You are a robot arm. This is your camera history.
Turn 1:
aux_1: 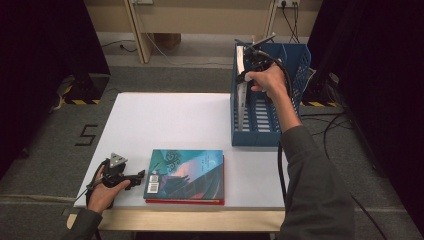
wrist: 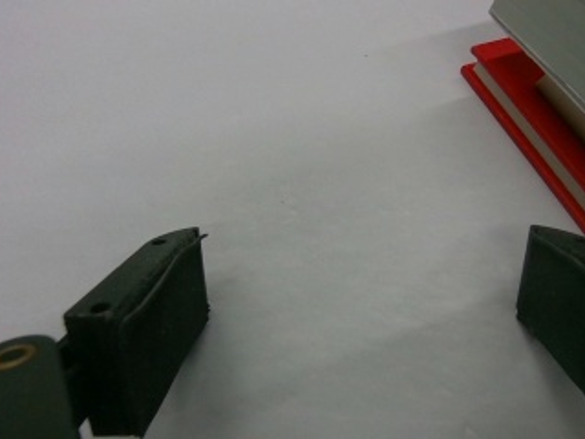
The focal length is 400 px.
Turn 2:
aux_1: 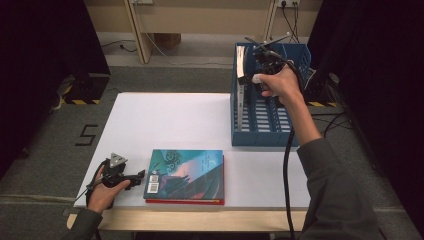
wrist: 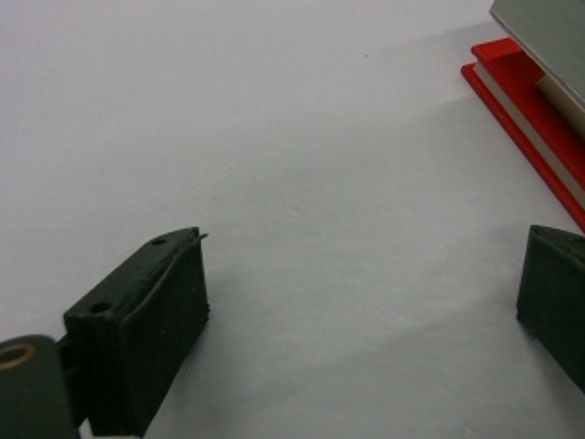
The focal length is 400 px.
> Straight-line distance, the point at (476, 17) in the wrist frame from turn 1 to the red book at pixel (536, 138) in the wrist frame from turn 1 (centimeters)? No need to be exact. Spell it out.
Seven centimetres.
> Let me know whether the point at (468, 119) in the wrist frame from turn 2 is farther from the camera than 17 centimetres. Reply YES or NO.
NO.
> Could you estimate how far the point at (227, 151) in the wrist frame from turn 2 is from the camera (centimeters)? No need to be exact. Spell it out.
Thirteen centimetres.
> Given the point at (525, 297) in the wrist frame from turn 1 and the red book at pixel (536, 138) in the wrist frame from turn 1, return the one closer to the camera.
The point at (525, 297) in the wrist frame from turn 1.
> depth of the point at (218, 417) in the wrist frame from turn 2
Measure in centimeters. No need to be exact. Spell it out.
Nine centimetres.
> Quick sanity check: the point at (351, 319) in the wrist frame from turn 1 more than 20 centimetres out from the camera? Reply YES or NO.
NO.
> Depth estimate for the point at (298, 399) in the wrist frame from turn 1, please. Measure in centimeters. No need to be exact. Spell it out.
Nine centimetres.
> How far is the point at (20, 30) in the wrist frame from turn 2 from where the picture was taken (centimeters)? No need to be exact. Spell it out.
Sixteen centimetres.
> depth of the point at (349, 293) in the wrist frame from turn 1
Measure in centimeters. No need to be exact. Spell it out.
Ten centimetres.
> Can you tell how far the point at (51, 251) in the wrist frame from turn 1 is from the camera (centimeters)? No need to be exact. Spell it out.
Twelve centimetres.
